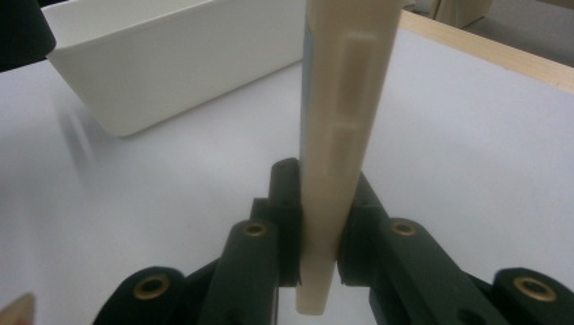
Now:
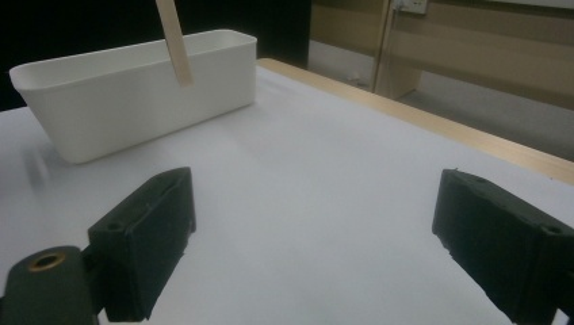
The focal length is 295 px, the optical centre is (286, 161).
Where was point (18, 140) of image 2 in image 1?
[53, 99]
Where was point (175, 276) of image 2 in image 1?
hidden
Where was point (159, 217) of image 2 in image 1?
on the gripper
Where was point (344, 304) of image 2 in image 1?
out of view
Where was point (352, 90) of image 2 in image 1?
[447, 27]
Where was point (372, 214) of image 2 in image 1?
[514, 227]
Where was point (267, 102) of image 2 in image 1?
hidden
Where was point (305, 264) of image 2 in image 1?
hidden
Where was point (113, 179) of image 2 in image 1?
[165, 157]
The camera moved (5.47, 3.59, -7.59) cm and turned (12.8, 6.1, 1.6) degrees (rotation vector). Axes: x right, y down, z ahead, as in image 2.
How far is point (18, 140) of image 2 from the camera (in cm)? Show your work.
In image 1: (53, 99)
Lens distortion: small
Corrected for the turn = (53, 99) rotated by (-12.8, -6.1, -1.6) degrees = (2, 171)
Shift in y = 171 - 140 = 31 px
Pixels from centre = 171 - 161 = 10 px
Depth = (focal length * move down - pixels from centre * move ahead) / shift = (295 * 3.59 - 10 * (-7.59)) / 31 = (1059.05 - (-75.9)) / 31 = 1134.95 / 31 = 36.6 cm
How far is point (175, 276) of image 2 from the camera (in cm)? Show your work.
In image 1: hidden, so can't triangulate
Estimated depth ≈ 22.2 cm
